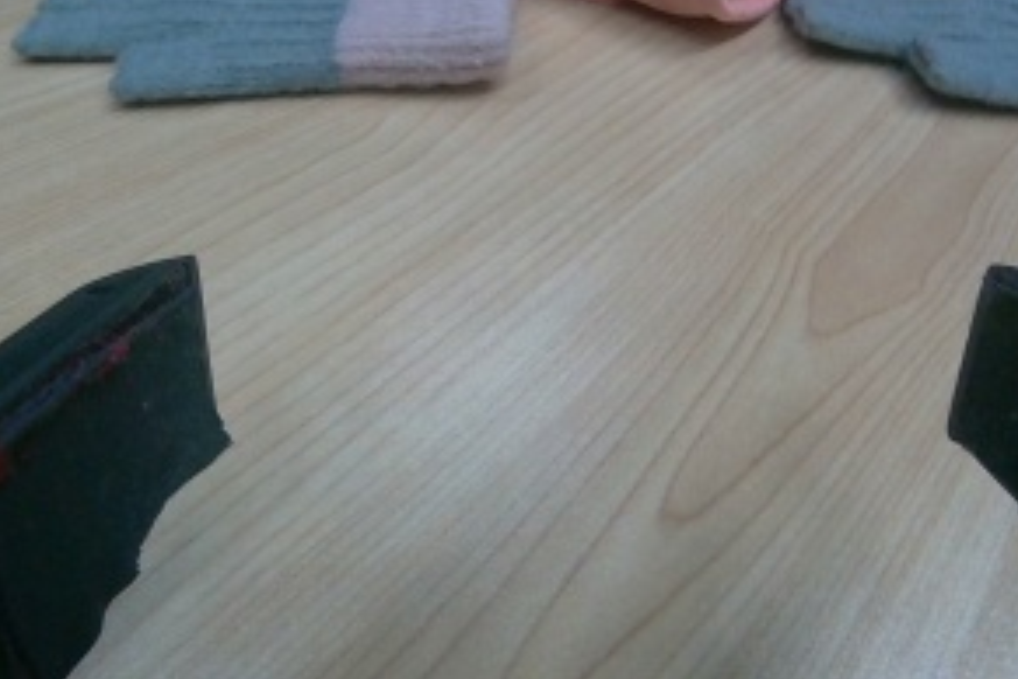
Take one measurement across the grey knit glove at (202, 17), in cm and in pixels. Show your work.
Real size ≈ 15.5 cm
Endpoints: (33, 17), (512, 17)
Size in pixels = 512 − 33 = 479 px
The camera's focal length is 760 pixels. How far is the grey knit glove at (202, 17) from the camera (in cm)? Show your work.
Distance = focal length × real size ÷ size in pixels = 760 × 15.5 ÷ 479 = 24.6 cm
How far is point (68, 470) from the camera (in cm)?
6.3
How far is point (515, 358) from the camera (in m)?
0.158
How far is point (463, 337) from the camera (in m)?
0.162
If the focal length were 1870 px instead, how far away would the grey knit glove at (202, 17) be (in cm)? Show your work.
Distance = focal length × real size ÷ size in pixels = 1870 × 15.5 ÷ 479 = 60.5 cm
